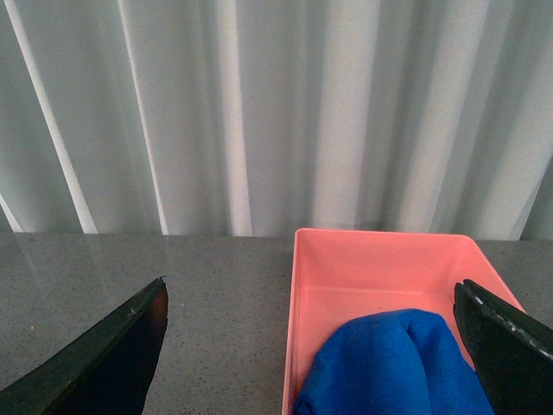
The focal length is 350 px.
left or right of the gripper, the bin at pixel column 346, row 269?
Right.

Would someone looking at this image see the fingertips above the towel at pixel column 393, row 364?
Yes.

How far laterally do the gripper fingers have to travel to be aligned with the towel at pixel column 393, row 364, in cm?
10.2 centimeters to the right.

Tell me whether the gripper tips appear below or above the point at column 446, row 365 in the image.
Above.

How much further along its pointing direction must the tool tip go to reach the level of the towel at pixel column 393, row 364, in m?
0.132 meters.

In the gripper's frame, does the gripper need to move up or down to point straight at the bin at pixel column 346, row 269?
Down.

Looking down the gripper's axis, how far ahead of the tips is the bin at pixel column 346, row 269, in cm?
32.0 centimeters.

